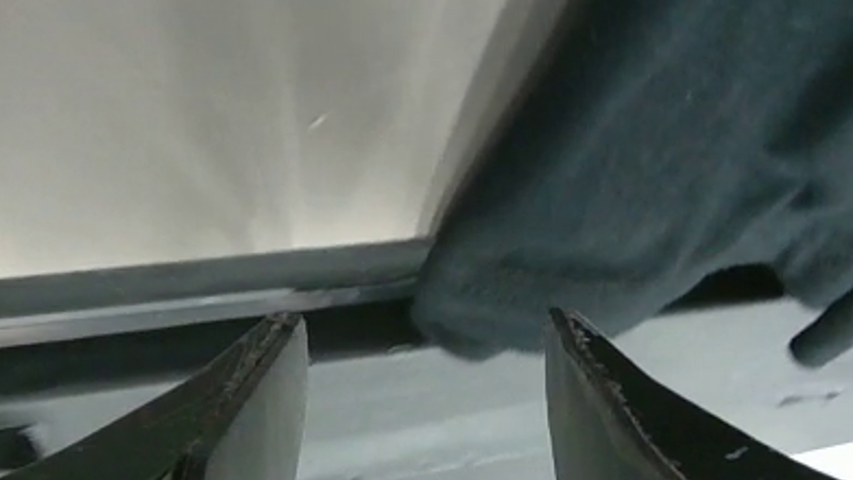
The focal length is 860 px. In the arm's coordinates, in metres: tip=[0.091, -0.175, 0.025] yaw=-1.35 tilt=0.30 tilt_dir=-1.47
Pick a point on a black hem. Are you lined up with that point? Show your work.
Black hem: at (799, 88)
Going straight down, the gripper lands at: (387, 228)
Offset right in the picture ≈ 0.070 m
Offset up in the picture ≈ 0.028 m
Picture right, in the arm's axes = (cos(yaw), sin(yaw)) = (cos(-1.35), sin(-1.35)) = (0.219, -0.976)
Picture up, in the arm's axes = (-sin(yaw), cos(yaw)) = (0.976, 0.219)
Move = offset right * picture right + offset up * picture up = 0.070 * (0.219, -0.976) + 0.028 * (0.976, 0.219) = (0.043, -0.062) m
Target = tip + move = (0.091, -0.175) + (0.043, -0.062) = (0.134, -0.237) m
Length of the move = sqrt(0.043^2 + (-0.062)^2) = 0.075 m
Lined up (within 0.02 m)? 0.075 >= 0.02, so no
